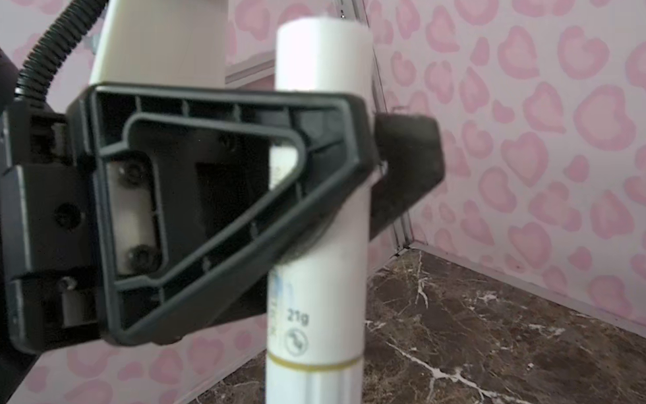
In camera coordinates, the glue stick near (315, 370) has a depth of ten centimetres.
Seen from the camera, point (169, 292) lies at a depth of eleven centimetres.
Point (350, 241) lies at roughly ten centimetres from the camera.
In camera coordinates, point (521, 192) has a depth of sixty-five centimetres.
